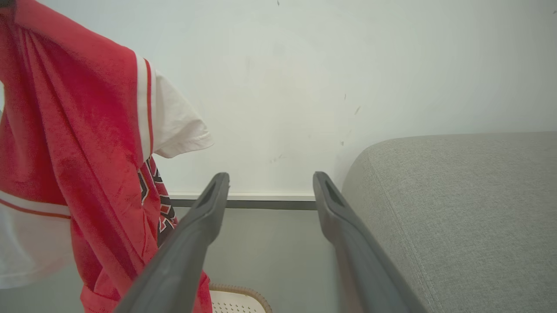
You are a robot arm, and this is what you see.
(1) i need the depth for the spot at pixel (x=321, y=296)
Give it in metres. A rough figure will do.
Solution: 0.51
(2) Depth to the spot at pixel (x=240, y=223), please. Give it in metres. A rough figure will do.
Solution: 0.72
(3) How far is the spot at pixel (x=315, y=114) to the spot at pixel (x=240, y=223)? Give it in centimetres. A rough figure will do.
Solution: 43
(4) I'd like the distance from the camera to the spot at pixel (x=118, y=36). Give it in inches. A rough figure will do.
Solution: 20
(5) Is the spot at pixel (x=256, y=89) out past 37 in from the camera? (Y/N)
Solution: N
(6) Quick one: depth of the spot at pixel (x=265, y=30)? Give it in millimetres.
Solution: 467
